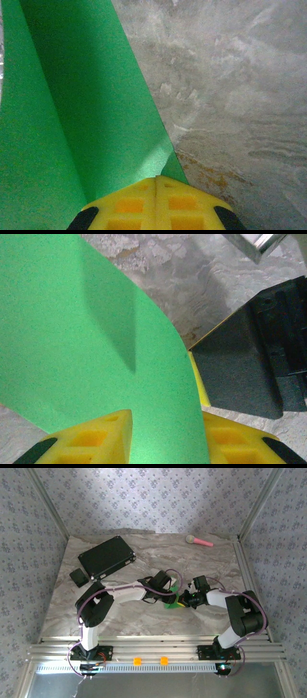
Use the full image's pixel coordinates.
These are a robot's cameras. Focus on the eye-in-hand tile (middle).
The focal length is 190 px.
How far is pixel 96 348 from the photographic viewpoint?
109 mm

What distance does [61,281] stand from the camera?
0.108 m

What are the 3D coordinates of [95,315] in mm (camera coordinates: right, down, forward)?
(-35, -20, 109)

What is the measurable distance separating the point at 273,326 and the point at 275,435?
0.146 metres

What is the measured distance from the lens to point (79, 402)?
0.353ft

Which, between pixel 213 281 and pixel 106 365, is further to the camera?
pixel 213 281

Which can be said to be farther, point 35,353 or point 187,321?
point 187,321

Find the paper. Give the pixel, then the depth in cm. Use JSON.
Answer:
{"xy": [96, 339], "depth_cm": 10.9}

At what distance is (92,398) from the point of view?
108 millimetres

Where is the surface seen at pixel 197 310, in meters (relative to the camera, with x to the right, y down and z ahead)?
(0.035, -0.032, 0.155)

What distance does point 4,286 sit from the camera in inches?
4.09

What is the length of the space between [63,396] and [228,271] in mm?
166

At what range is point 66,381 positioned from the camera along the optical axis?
107 millimetres

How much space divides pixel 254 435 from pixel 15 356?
0.122 meters

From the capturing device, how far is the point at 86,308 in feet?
0.356

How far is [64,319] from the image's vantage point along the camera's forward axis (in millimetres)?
108

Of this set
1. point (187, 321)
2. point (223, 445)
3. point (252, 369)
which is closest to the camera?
point (223, 445)

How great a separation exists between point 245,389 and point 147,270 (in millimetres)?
105
